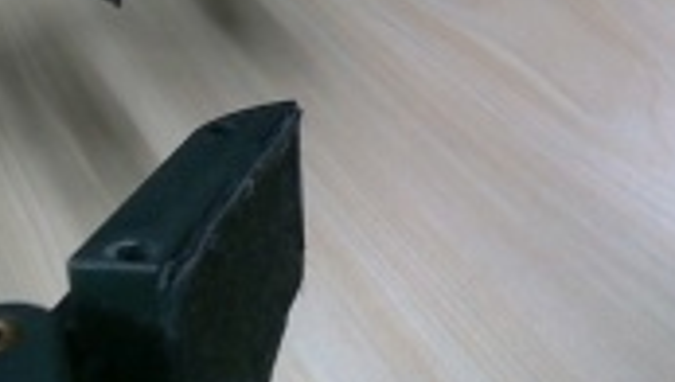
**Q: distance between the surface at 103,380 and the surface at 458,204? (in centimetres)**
21.8 cm

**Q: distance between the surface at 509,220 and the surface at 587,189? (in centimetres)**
2.7 cm

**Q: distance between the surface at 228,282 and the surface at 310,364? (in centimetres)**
20.2 cm

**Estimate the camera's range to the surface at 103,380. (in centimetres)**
7.4 cm

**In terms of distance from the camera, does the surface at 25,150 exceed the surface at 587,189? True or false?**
true

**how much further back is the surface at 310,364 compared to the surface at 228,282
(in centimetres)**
19.7 cm

